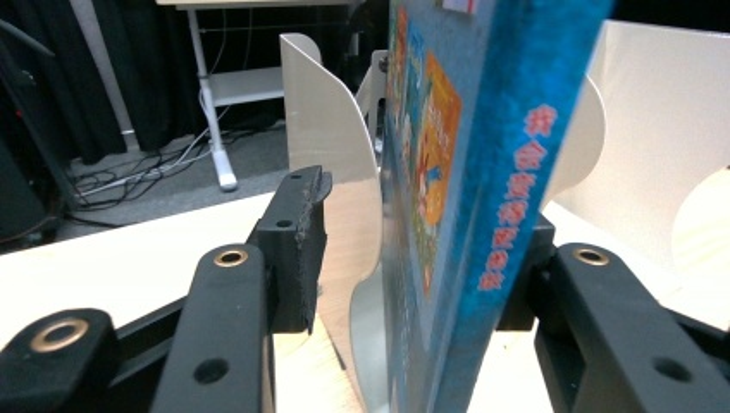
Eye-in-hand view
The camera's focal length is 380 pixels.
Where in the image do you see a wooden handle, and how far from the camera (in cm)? I don't see a wooden handle.
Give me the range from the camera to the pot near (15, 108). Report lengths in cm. I can't tell, because I don't see any pot.
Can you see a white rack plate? Yes
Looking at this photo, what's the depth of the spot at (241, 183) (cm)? About 166.6 cm from the camera.
